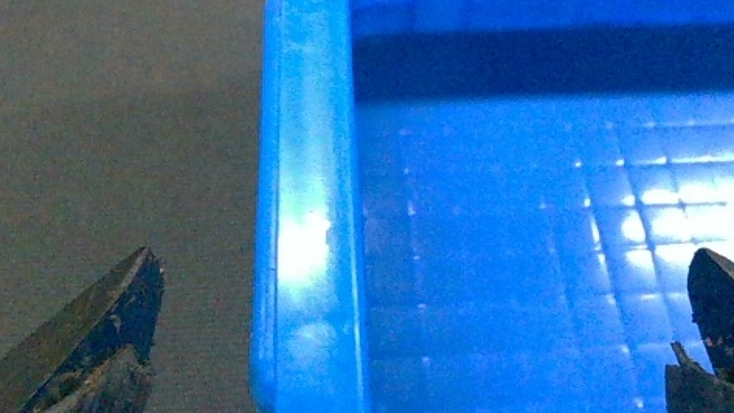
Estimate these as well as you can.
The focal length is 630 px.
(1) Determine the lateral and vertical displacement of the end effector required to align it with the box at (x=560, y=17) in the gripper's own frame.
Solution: It's 9.6 centimeters to the right and 5.2 centimeters down in the gripper's frame.
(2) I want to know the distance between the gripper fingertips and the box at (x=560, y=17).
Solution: Something like 27.8 centimeters.
